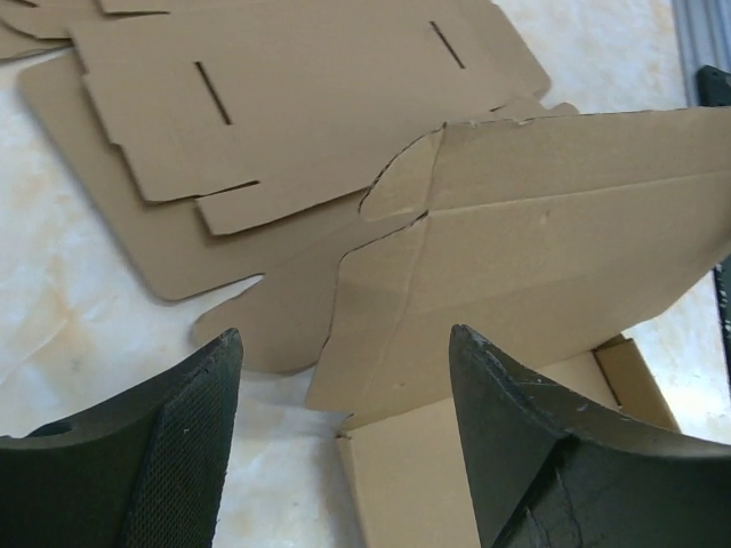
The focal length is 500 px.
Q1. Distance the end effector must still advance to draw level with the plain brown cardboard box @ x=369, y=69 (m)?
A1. About 0.261 m.

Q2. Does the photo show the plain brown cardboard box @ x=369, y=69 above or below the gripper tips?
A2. Above.

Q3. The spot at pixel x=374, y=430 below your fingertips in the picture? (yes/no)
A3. Yes.

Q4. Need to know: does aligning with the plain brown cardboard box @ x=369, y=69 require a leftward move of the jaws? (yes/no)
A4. No

